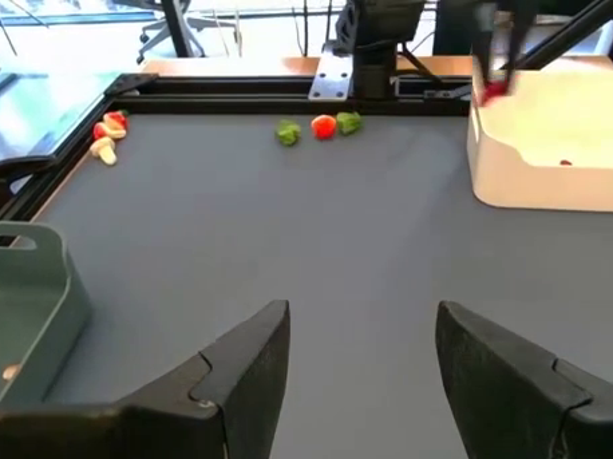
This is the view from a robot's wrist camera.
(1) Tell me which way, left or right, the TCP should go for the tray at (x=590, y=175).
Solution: Confirmed: right.
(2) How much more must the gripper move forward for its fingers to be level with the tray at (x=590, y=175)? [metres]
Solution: Estimated 0.290 m.
